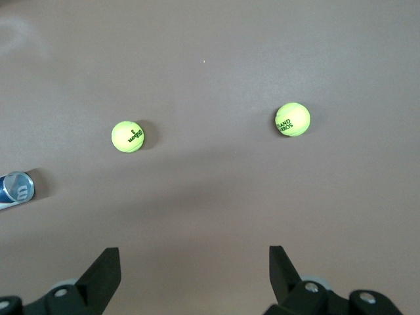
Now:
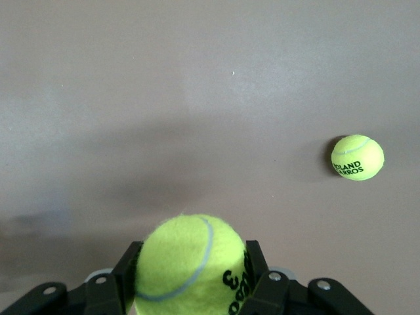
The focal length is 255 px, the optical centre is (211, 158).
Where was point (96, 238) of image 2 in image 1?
[109, 182]
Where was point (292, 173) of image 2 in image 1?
[249, 134]
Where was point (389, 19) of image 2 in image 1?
[314, 21]
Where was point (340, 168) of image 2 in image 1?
[279, 126]
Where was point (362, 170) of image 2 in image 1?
[292, 125]
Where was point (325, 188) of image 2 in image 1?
[275, 145]
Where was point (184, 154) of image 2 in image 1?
[171, 119]
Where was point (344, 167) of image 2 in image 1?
[281, 124]
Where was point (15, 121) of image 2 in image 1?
[59, 97]
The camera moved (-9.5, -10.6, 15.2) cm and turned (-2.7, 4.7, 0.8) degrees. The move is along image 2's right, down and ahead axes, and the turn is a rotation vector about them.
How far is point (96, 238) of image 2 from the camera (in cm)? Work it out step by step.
In image 1: (109, 182)
Lens distortion: small
Corrected for the turn = (109, 182) rotated by (2.7, -4.7, -0.8) degrees = (85, 172)
Shift in y = 172 − 238 = -66 px
Pixels from centre = 172 − 158 = 14 px
Depth = (focal length × move down − pixels from centre × move ahead) ÷ shift = (255 × (-10.6) − 14 × 15.2) ÷ (-66) = (-2703 − 212.8) ÷ (-66) = -2915.8 ÷ (-66) = 44.2 cm
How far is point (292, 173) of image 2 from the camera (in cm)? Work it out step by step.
In image 1: (249, 134)
Lens distortion: small
Corrected for the turn = (249, 134) rotated by (2.7, -4.7, -0.8) degrees = (228, 122)
Shift in x = 228 − 292 = -64 px
Pixels from centre = 228 − 211 = 17 px
Depth = (focal length × move right − pixels from centre × move ahead) ÷ shift = (255 × (-9.5) − 17 × 15.2) ÷ (-64) = (-2422.5 − 258.4) ÷ (-64) = -2680.9 ÷ (-64) = 41.9 cm
